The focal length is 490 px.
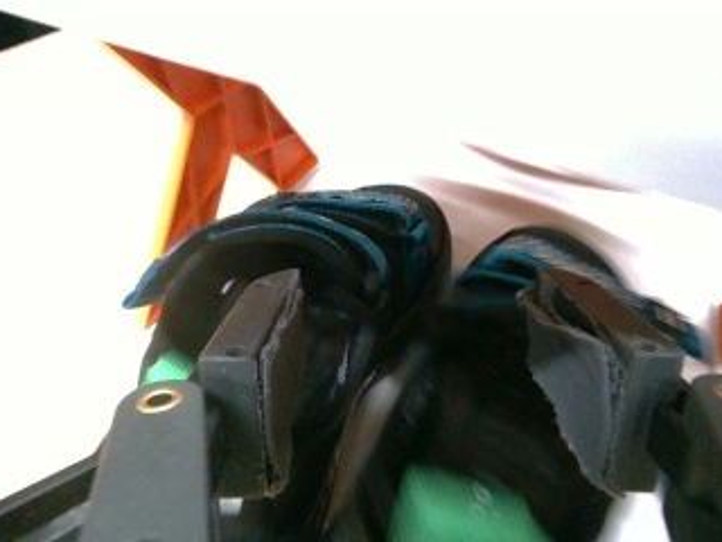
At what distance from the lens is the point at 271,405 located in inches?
2.88

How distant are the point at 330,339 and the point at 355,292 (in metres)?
0.02

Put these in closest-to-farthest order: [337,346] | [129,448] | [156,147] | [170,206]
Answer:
[129,448], [337,346], [170,206], [156,147]

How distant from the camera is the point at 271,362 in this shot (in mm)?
73

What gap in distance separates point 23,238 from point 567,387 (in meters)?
0.28

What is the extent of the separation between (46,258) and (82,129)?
12.4 cm

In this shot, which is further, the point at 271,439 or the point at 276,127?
the point at 276,127

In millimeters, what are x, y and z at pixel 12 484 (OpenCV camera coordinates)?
(-124, 76, 179)

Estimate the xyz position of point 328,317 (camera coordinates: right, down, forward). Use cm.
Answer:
(-0.8, 1.2, 12.5)

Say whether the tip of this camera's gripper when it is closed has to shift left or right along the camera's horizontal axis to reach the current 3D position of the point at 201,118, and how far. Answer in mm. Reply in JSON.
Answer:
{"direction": "left", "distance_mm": 76}

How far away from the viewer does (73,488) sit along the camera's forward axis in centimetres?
6.4

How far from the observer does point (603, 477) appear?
7.7 cm

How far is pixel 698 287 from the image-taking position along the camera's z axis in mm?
247

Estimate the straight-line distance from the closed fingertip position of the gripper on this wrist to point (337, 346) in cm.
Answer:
2.3

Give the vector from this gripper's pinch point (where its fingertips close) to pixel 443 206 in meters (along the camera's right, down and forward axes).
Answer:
(0.035, -0.043, 0.169)

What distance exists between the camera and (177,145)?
0.20 meters

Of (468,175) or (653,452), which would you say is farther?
(468,175)

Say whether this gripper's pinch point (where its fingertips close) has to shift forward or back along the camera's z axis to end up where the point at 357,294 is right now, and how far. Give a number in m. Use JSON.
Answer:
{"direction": "forward", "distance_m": 0.019}

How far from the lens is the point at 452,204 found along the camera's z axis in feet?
0.93

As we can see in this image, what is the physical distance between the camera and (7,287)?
0.787ft

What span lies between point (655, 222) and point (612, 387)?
253mm

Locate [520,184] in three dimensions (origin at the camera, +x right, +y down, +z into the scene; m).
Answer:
(0.098, -0.054, 0.299)

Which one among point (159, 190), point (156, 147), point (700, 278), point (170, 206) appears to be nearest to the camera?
point (170, 206)

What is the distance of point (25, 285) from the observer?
0.24 meters

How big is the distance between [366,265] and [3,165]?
28.3cm

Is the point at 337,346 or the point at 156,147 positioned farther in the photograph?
the point at 156,147

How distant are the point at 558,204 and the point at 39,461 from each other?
0.920 ft
